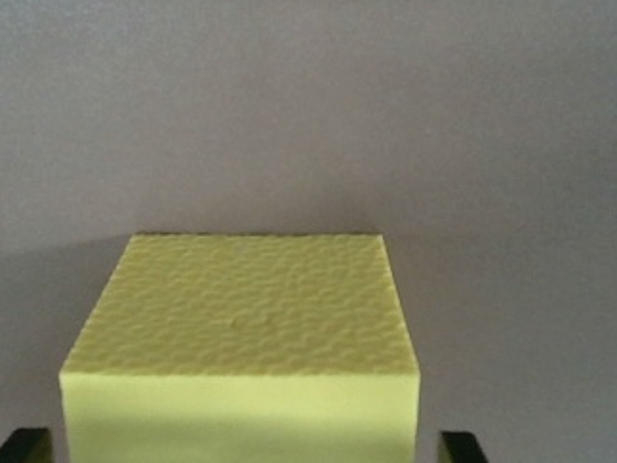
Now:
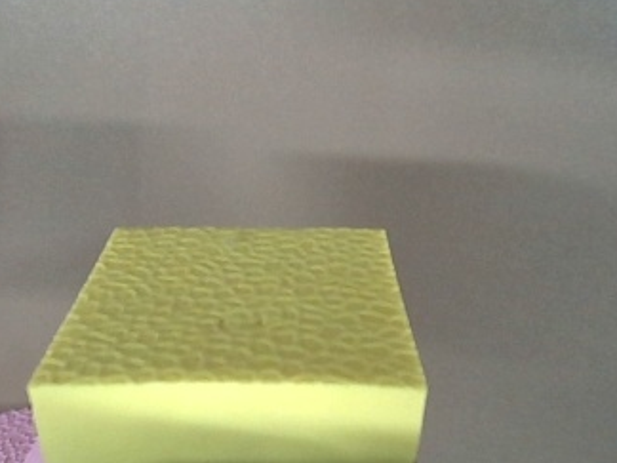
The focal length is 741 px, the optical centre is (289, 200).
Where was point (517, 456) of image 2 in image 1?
out of view
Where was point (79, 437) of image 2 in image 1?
moved
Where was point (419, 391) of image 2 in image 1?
moved
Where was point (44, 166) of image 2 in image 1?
out of view
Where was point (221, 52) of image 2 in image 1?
out of view
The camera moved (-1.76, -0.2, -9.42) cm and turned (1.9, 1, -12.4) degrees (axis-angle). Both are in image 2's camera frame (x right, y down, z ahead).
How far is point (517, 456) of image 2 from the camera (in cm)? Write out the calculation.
Same point in image 1: out of view, so can't triangulate
Depth by eye ≈ 29.7 cm
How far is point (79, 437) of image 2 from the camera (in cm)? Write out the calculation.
Same point in image 1: it moved, so can't triangulate
Depth by eye ≈ 11.4 cm
